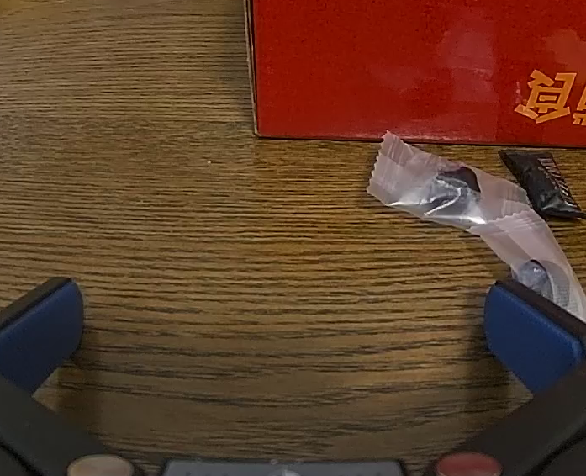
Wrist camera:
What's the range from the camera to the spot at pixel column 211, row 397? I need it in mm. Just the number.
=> 144
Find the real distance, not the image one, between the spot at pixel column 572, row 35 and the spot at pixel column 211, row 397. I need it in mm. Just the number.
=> 143
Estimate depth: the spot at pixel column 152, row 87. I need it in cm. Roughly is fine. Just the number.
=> 23
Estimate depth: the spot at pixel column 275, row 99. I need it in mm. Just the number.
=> 194
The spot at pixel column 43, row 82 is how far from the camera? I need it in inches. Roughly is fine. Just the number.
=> 9
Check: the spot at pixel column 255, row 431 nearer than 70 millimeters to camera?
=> No.
